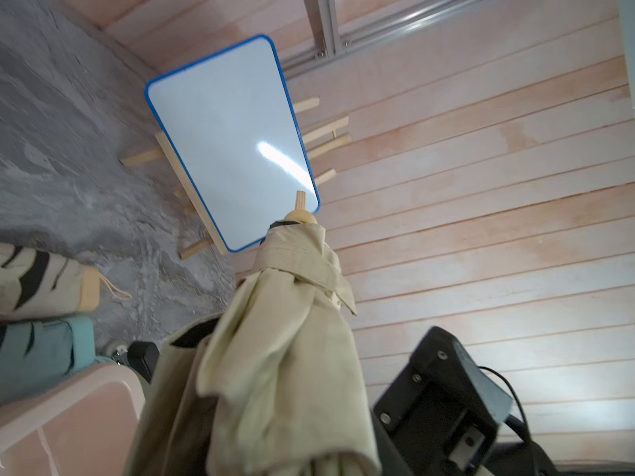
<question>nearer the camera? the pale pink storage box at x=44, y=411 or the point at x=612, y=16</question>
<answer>the pale pink storage box at x=44, y=411</answer>
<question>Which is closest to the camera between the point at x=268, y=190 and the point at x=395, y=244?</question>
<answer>the point at x=268, y=190</answer>
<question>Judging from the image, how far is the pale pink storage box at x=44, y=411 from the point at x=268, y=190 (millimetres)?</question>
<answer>397 mm</answer>
